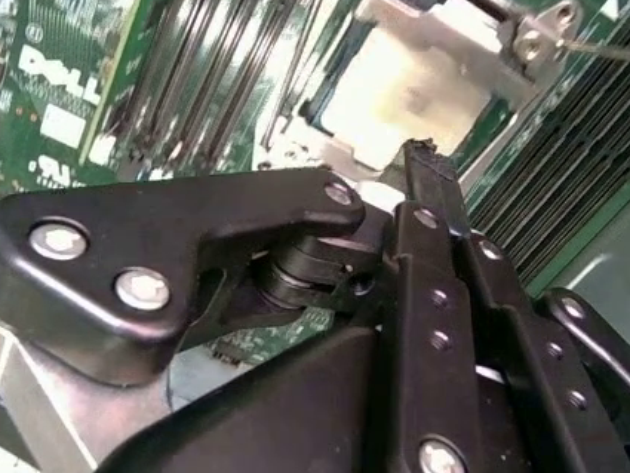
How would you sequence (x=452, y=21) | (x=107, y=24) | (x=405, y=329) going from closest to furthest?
(x=405, y=329) < (x=452, y=21) < (x=107, y=24)

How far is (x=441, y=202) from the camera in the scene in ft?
0.46

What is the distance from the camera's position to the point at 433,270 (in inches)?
4.05

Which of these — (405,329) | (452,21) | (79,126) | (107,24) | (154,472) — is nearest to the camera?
(154,472)

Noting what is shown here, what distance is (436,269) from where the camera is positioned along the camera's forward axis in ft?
0.34

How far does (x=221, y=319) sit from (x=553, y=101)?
0.435ft

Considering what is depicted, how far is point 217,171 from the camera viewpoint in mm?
210

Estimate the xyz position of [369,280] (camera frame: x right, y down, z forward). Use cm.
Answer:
(1.1, 0.9, 11.9)

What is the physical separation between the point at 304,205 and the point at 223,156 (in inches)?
4.08

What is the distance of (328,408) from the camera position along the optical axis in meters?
0.07

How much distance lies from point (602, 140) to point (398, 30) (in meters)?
0.08

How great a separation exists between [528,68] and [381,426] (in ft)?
0.46

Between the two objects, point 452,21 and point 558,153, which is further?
point 558,153

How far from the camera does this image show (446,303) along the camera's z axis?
9.4 cm

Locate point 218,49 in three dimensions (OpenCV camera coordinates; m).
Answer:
(-0.029, -0.057, 0.181)

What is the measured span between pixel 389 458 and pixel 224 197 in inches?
2.06

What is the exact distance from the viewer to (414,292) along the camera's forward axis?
9.2 cm

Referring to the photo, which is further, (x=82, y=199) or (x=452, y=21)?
(x=452, y=21)

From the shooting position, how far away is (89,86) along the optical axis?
197mm

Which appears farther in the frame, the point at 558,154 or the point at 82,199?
the point at 558,154

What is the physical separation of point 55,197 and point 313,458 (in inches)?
1.88

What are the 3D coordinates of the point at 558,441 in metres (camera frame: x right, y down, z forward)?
(0.032, 0.027, 0.076)

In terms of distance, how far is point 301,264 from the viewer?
0.368 feet
